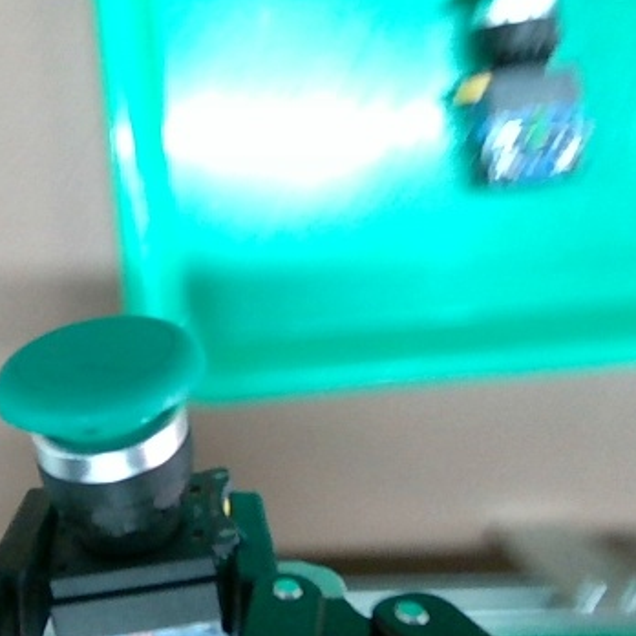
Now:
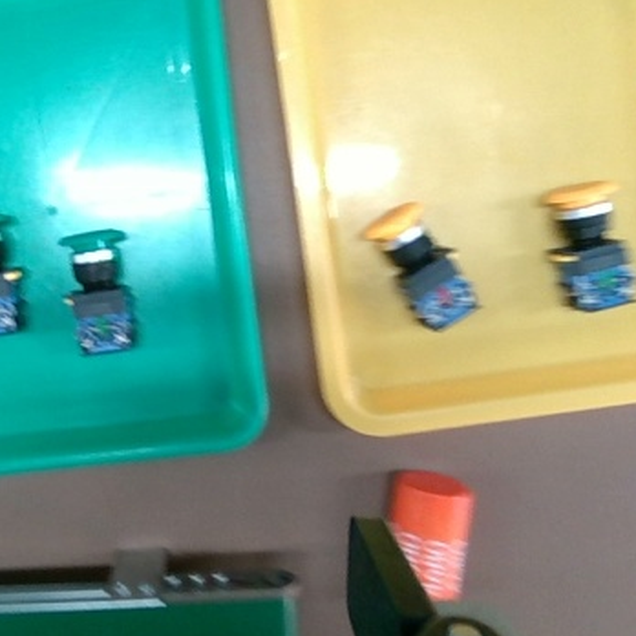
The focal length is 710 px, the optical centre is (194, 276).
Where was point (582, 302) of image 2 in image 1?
out of view
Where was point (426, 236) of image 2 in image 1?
out of view
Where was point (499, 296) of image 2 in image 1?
out of view
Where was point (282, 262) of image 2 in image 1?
out of view
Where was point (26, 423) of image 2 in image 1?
[353, 308]
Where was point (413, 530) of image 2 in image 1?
out of view
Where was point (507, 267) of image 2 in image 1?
out of view
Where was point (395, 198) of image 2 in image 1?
out of view
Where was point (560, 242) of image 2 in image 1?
out of view
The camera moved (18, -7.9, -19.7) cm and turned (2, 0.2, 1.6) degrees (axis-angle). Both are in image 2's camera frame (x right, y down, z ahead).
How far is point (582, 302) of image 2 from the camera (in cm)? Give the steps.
In image 1: out of view, so can't triangulate
Estimated depth ≈ 44.5 cm
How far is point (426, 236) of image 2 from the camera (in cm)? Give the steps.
In image 1: out of view, so can't triangulate
Estimated depth ≈ 44.3 cm
